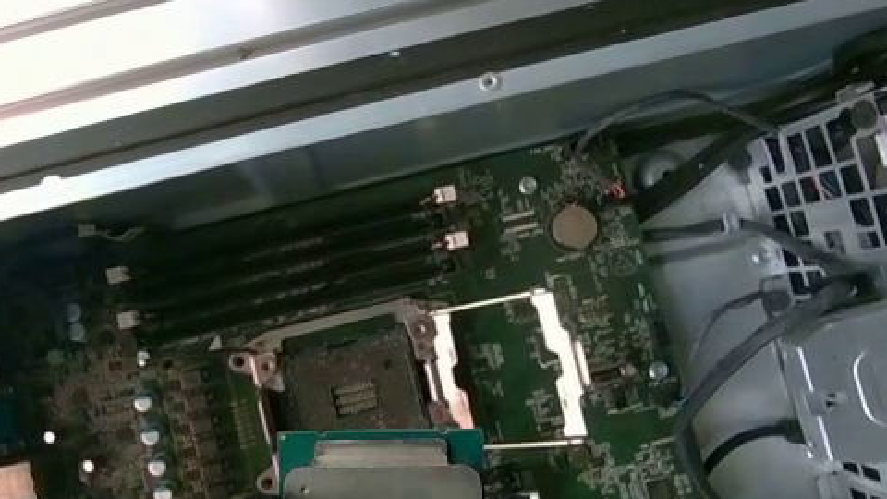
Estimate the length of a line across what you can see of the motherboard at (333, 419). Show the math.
Actual size: about 28.3 cm
Endpoints: (33, 470), (670, 362)
Apparent size = sqrt((670 - 33)^2 + (470 - 362)^2) = 646 px
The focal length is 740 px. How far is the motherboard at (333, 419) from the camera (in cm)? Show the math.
Distance from the camera = focal length * actual size / apparent size = 740 * 28.3 / 646 = 32.4 cm
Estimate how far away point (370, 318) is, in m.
0.329
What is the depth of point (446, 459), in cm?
16.1
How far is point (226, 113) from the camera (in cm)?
18.7
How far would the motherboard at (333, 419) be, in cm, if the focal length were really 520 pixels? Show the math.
Distance from the camera = focal length * actual size / apparent size = 520 * 28.3 / 646 = 22.8 cm
